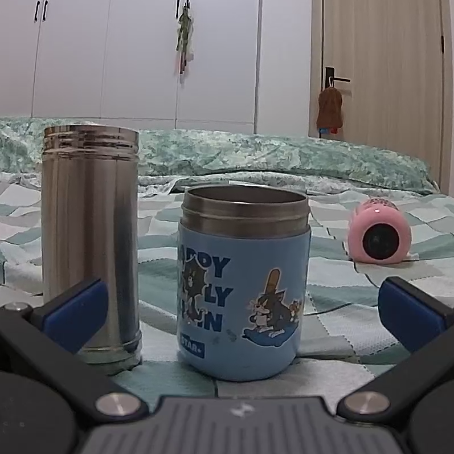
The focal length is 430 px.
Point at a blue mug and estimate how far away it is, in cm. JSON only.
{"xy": [245, 286], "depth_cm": 22.6}
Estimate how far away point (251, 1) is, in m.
2.270
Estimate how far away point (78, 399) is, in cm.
6.1
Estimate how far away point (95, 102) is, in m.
2.235
